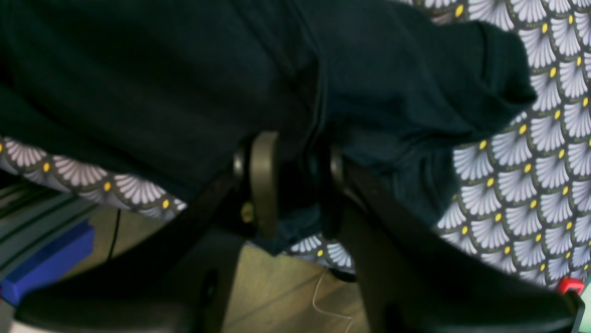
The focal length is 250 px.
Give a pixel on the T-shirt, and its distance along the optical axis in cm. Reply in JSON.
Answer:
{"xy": [161, 93], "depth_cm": 14.0}

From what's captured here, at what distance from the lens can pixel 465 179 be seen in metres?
0.176

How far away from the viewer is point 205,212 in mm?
70

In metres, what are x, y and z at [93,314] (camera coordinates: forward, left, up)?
(0.038, 0.031, -0.022)

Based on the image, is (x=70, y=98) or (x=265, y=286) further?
(x=265, y=286)

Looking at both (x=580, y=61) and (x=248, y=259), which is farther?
(x=248, y=259)

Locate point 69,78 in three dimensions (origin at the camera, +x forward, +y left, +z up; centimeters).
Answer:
(13.4, 12.2, 4.7)

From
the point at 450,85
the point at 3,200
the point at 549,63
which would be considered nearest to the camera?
the point at 450,85

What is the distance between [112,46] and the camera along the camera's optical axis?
0.133 metres

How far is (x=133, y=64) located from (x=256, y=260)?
2.605 ft

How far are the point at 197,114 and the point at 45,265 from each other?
289 millimetres

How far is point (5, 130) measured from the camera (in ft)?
0.475

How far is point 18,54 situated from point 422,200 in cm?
24.5

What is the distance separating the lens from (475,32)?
0.119 metres

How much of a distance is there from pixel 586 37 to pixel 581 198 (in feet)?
0.375

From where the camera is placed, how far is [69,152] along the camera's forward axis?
0.490 feet

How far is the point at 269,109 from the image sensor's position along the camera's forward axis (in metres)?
0.141

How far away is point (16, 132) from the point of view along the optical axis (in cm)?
14.4
